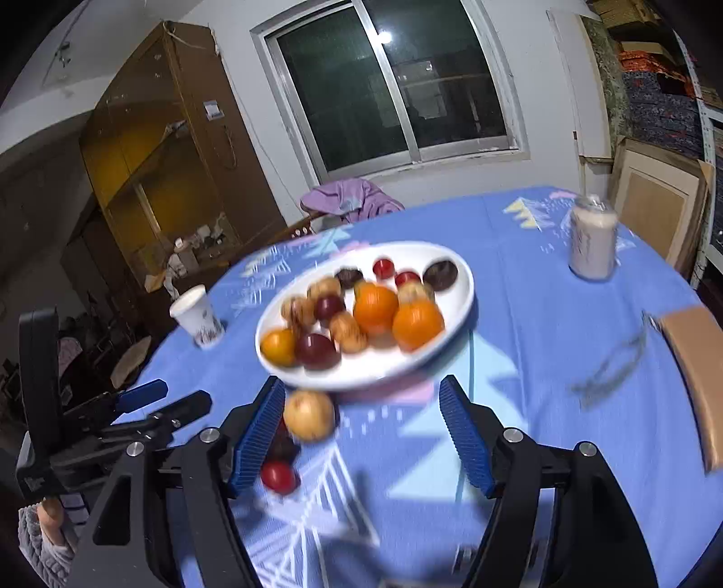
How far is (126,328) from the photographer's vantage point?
1465mm

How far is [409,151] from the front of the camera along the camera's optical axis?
1.276 meters

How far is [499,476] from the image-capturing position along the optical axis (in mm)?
61

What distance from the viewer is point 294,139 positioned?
1276 millimetres

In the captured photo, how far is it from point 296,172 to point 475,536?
62.40 inches

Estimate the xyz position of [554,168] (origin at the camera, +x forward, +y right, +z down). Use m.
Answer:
(1.017, 0.957, -0.703)

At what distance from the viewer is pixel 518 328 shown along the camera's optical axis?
24.2 cm

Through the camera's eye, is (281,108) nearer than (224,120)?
No

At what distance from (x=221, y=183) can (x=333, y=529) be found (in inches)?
52.66

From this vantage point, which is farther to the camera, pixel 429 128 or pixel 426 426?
pixel 429 128

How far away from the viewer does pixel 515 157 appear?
107.1cm

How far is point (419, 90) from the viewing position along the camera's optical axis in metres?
1.074

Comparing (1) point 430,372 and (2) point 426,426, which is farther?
(1) point 430,372

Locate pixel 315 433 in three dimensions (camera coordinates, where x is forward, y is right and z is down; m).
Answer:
(0.203, -0.038, 0.098)

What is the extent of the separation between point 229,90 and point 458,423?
5.702ft

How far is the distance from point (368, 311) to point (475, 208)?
0.401 m

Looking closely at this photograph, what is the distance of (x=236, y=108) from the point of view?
3.624 feet

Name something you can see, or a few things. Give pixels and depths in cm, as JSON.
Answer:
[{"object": "tan fruit", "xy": [310, 415], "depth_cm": 20.3}]
